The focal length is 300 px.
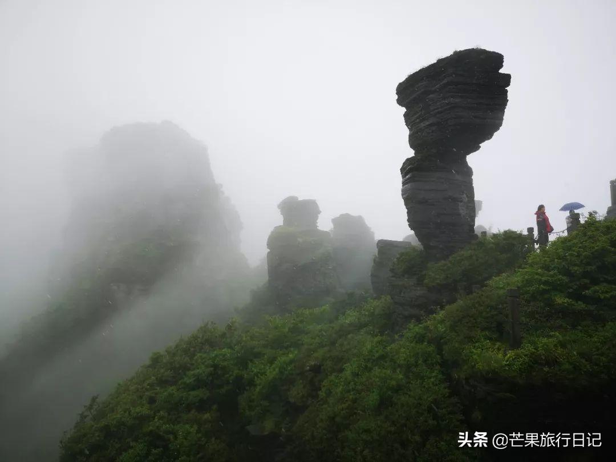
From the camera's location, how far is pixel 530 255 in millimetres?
10672

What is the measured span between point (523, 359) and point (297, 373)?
863cm

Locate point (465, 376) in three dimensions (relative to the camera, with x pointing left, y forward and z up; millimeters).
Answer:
(-4025, 7664, -3718)

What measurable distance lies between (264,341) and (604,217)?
15.0m

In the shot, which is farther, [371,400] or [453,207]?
[453,207]

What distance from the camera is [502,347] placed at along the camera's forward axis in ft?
24.9

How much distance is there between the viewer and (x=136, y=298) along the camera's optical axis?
4312 centimetres

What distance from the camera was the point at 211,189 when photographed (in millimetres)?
58500

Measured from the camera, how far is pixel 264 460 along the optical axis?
1148cm

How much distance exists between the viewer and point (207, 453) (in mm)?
10195

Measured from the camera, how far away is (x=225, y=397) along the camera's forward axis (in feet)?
43.3

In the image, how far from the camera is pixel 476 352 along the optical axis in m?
7.79

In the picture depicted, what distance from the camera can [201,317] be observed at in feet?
153

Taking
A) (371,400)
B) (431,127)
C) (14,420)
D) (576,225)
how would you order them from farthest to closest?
(14,420) → (431,127) → (576,225) → (371,400)

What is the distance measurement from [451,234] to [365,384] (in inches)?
320

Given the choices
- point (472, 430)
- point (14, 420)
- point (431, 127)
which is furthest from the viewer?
point (14, 420)

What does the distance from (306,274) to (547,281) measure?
30682 millimetres

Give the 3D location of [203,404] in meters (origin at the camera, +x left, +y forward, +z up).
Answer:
(4.46, 12.75, -7.38)

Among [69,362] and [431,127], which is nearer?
[431,127]

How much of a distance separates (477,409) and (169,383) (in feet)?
41.5

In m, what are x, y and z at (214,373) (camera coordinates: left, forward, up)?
(4.29, 13.67, -6.53)

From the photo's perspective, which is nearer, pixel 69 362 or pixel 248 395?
pixel 248 395

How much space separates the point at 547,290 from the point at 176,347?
53.4 ft
